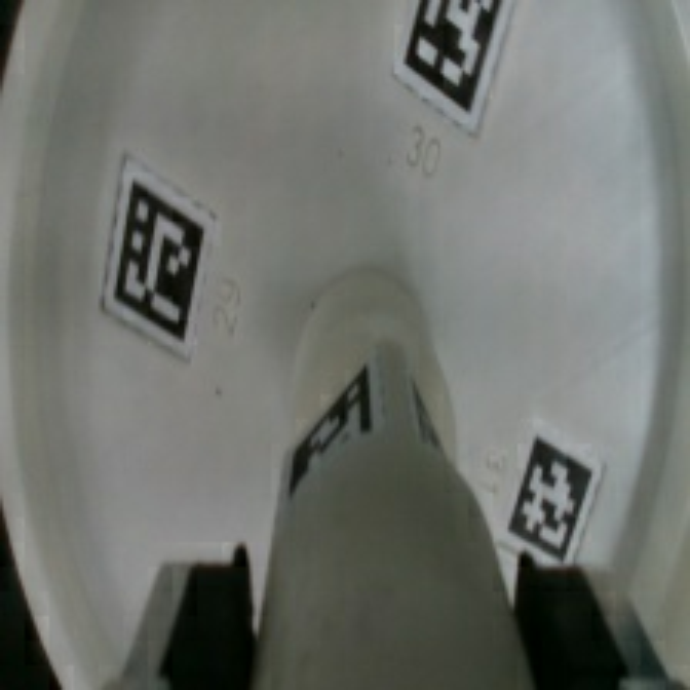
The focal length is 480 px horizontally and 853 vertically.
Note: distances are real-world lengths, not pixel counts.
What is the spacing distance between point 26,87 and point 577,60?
5.50 inches

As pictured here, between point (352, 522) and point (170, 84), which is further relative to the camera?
point (170, 84)

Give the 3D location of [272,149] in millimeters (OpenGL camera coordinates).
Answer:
(-21, 29, -132)

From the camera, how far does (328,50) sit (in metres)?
0.128

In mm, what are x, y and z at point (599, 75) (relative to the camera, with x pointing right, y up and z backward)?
(67, 40, -131)

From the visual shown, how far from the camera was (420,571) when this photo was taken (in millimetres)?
63

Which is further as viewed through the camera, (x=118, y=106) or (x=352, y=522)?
(x=118, y=106)

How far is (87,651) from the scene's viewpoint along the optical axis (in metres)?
0.149

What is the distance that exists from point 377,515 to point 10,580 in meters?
0.148

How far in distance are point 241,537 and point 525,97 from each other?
11.0 cm

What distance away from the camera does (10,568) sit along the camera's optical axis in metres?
0.157

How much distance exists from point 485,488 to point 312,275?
66 millimetres

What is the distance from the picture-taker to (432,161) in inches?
5.28

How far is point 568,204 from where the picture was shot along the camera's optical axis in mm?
137

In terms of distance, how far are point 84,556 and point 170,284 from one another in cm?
5.6

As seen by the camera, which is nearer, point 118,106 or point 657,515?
point 118,106

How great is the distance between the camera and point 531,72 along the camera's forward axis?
131mm

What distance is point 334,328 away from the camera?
130mm

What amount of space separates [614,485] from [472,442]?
4.6cm

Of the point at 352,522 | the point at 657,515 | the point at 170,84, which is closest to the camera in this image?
the point at 352,522

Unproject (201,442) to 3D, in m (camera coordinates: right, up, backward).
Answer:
(-0.044, -0.017, -0.146)

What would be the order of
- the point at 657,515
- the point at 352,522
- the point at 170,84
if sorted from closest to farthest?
the point at 352,522
the point at 170,84
the point at 657,515

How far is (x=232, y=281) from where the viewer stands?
0.453 feet
